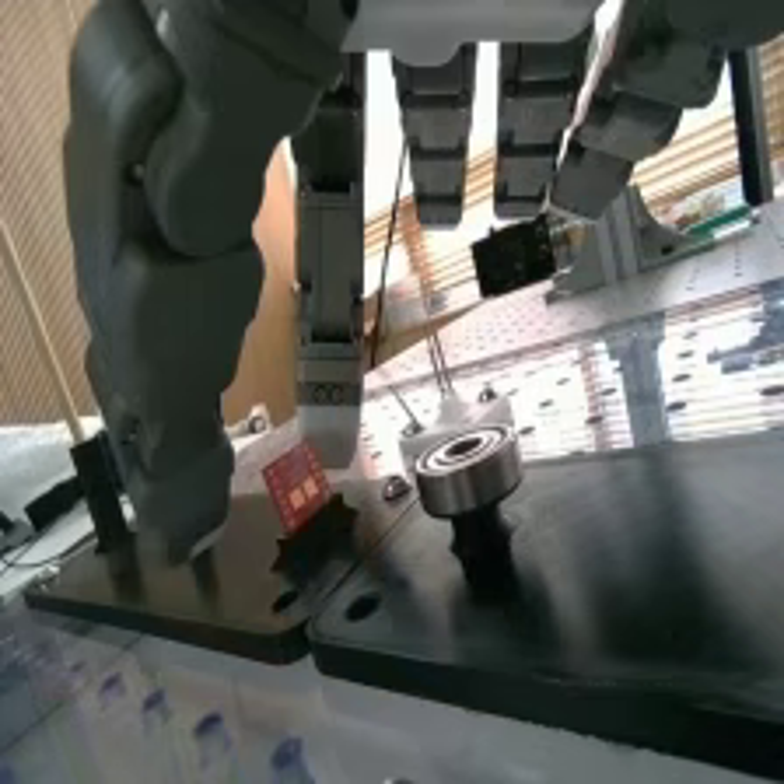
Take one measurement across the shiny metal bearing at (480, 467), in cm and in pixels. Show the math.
True size ≈ 2.1 cm
Endpoints: (420, 488), (516, 455)
Size in the image = √((516 - 420)² + (488 - 455)²) = 102 px
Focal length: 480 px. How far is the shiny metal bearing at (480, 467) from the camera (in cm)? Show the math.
Depth = focal length · true size / size in the image = 480 · 2.1 / 102 = 9.9 cm
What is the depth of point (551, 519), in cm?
10.6
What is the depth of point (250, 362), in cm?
311.2
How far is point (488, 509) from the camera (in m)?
0.104
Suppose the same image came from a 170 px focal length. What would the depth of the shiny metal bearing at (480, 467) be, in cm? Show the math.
Depth = focal length · true size / size in the image = 170 · 2.1 / 102 = 3.5 cm
